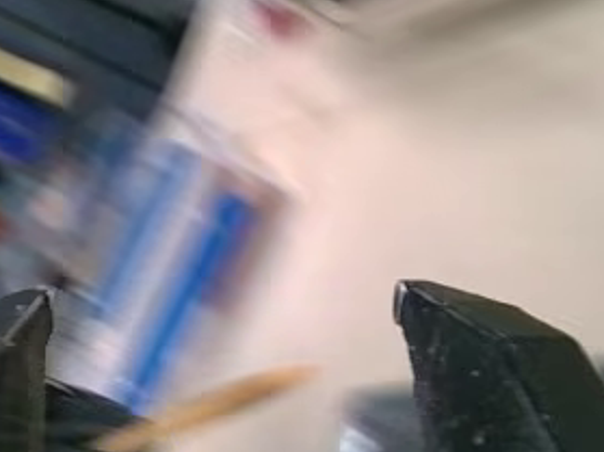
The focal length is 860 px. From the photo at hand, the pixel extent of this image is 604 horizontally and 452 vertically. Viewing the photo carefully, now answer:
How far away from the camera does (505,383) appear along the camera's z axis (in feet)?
0.251

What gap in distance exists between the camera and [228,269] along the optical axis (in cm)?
55.9

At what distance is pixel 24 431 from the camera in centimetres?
7.9

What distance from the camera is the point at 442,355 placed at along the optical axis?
92mm

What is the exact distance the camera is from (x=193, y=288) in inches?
21.72
